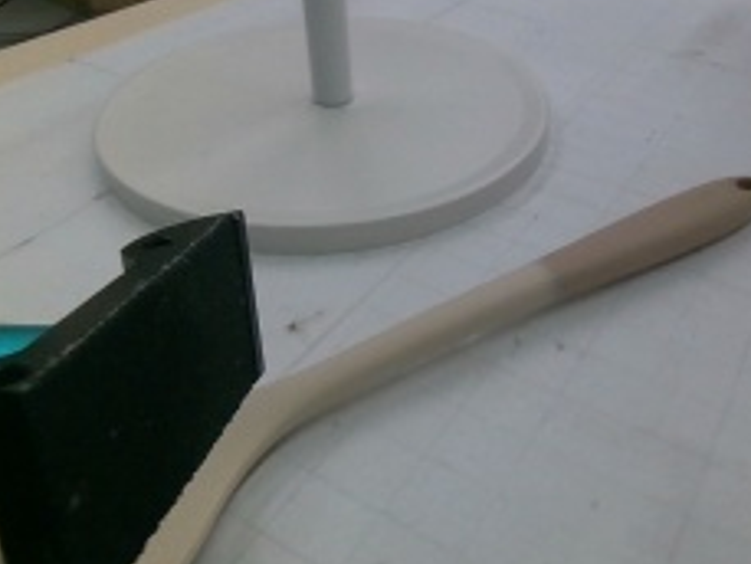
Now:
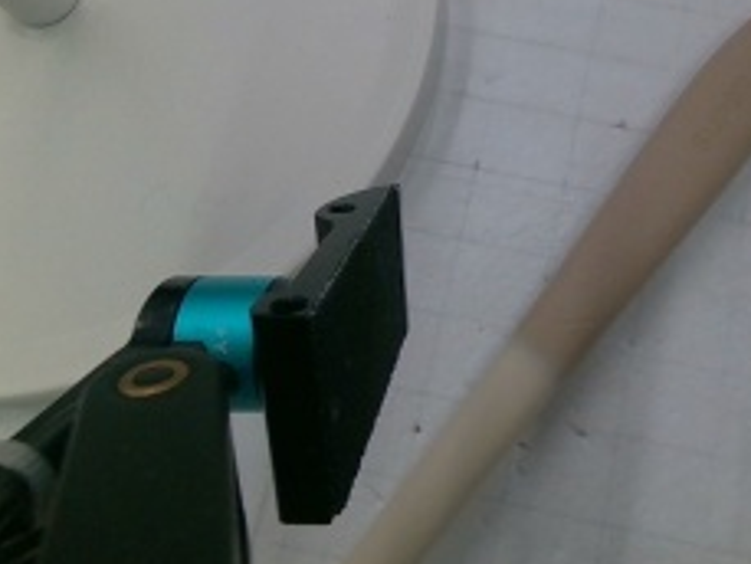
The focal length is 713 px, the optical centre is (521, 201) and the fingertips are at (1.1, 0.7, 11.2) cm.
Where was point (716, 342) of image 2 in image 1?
[668, 325]
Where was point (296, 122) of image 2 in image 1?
[438, 165]
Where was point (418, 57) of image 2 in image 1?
[515, 159]
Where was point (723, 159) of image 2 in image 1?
[690, 224]
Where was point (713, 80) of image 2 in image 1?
[692, 193]
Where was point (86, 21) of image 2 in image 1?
[348, 109]
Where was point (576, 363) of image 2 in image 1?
[569, 294]
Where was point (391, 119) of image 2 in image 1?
[494, 174]
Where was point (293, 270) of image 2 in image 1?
[404, 214]
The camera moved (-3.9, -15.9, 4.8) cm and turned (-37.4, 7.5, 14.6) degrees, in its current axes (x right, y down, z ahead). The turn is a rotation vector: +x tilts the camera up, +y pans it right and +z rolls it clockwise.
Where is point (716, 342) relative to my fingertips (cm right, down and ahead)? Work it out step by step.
In image 1: (668, 325)
Lens distortion: small
Corrected for the turn = (668, 325) rotated by (37.4, -7.5, -14.6) degrees = (546, -199)
Parallax in y = -199 - 342 = -541 px
Pixels from centre = -199 - 201 = -400 px
Depth = (focal length * move down - pixels from centre * move ahead) / parallax = (713 * (-15.9) - (-400) * 4.8) / (-541) = (-11336.7 - (-1920)) / (-541) = -9416.7 / (-541) = 17.4 cm
Right of the camera = (x - centre x) * depth / focal length = (716 - 521) * 17.4 / 713 = 4.8 cm
Down from the camera = (y - centre y) * depth / focal length = (342 - 201) * 17.4 / 713 = 3.4 cm
Offset = (right, down, depth) - fingertips = (4.8, 3.4, 17.4) - (1.1, 0.7, 11.2) = (3.7, 2.7, 6.2) cm
If I closed now, would that point be between the fingertips? no
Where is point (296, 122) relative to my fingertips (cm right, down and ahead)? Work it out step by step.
In image 1: (438, 165)
Lens distortion: small
Corrected for the turn = (438, 165) rotated by (37.4, -7.5, -14.6) degrees = (216, -358)
Parallax in y = -358 - 122 = -480 px
Pixels from centre = -358 - 201 = -559 px
Depth = (focal length * move down - pixels from centre * move ahead) / parallax = (713 * (-15.9) - (-559) * 4.8) / (-480) = (-11336.7 - (-2683.2)) / (-480) = -8653.5 / (-480) = 18.0 cm
Right of the camera = (x - centre x) * depth / focal length = (296 - 521) * 18.0 / 713 = -5.7 cm
Down from the camera = (y - centre y) * depth / focal length = (122 - 201) * 18.0 / 713 = -2.0 cm
Offset = (right, down, depth) - fingertips = (-5.7, -2.0, 18.0) - (1.1, 0.7, 11.2) = (-6.8, -2.7, 6.8) cm
If I closed now, would that point be between the fingertips? no
